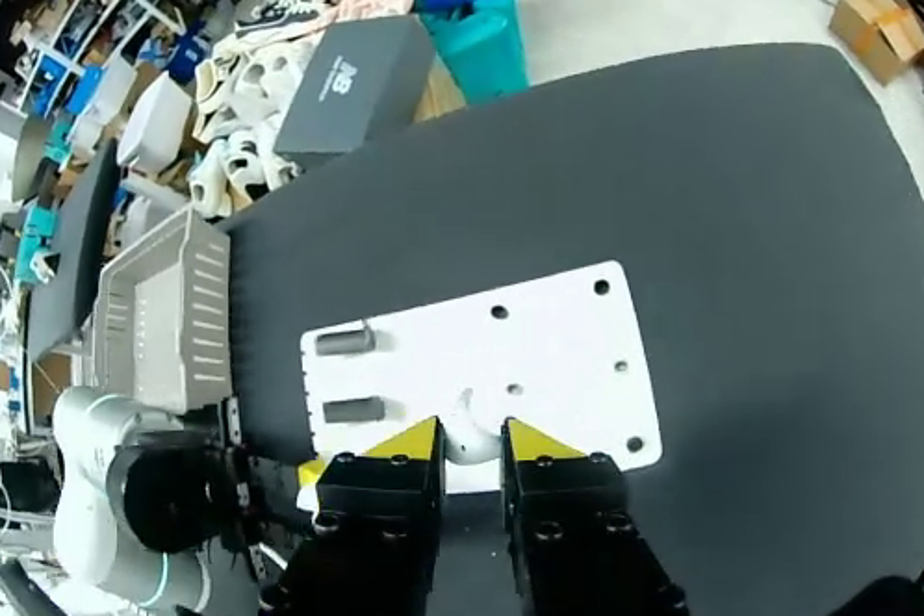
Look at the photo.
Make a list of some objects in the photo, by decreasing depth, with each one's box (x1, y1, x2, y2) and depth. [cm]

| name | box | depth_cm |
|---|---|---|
| white shoe | [195, 54, 243, 113] | 76.6 |
| white shoe | [189, 139, 234, 219] | 76.0 |
| white shoe | [221, 130, 267, 199] | 73.1 |
| gray shoe box | [275, 17, 436, 169] | 60.9 |
| gray plastic crate | [91, 208, 232, 414] | 46.1 |
| white board with holes | [301, 262, 662, 494] | 28.1 |

